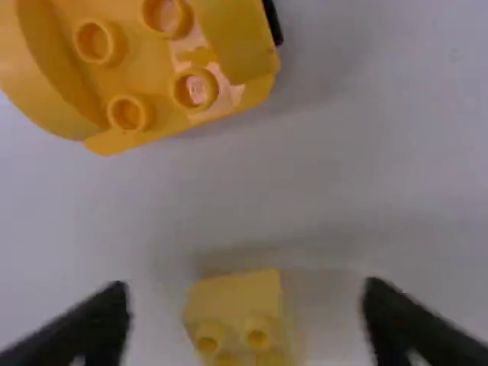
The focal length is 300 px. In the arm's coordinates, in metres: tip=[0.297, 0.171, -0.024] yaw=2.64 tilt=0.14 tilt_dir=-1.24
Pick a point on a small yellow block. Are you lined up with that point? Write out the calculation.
Small yellow block: pixel (235, 316)
Spot straight below the gripper: (247, 296)
Error right in the image ≈ -0.003 m
Error up in the image ≈ -0.003 m
Image right, in the arm's axes = (cos(yaw), sin(yaw)) = (cos(2.64), sin(2.64)) = (-0.877, 0.481)
Image up, in the arm's axes = (-sin(yaw), cos(yaw)) = (-0.481, -0.877)
Move = error right × image right + error up × image up = -0.003 × (-0.877, 0.481) + (-0.003) × (-0.481, -0.877) = (0.004, 0.001) m
Goal = tip + move = (0.297, 0.171) + (0.004, 0.001) = (0.301, 0.172) m
Length of the move = √(0.004² + 0.001²) = 0.004 m
Lined up (within 0.02 m)? 0.004 < 0.02, so yes
